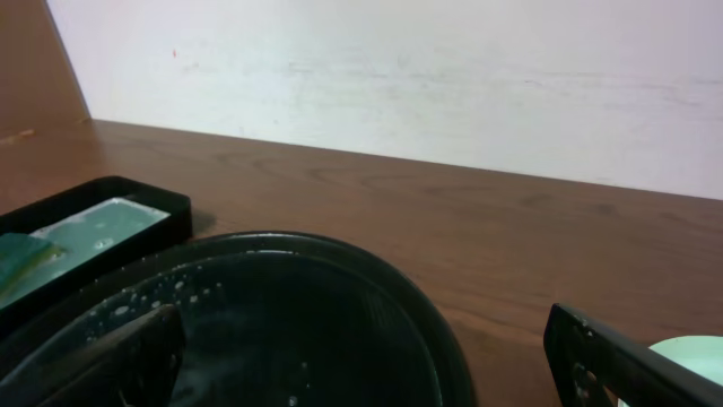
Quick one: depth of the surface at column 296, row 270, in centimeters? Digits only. 37.9
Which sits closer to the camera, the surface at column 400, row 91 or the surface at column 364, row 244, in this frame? surface at column 364, row 244
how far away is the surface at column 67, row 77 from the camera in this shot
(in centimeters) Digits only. 88.2
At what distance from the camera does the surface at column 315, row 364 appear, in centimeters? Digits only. 28.3
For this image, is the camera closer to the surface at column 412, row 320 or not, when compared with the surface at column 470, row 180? Yes.
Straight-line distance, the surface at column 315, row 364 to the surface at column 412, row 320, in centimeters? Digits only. 8.9
